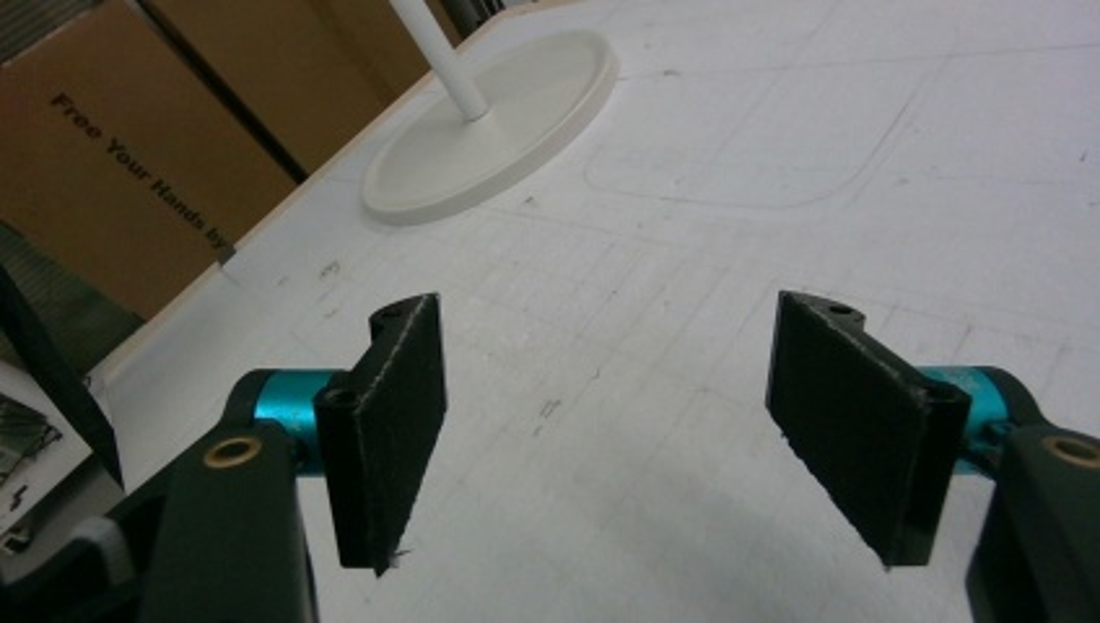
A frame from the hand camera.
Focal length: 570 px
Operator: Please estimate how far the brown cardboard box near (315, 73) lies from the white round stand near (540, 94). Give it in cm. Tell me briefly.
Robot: About 166.8 cm, straight-line.
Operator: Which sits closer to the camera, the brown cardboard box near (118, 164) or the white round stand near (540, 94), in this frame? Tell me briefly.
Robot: The nearer one is the white round stand.
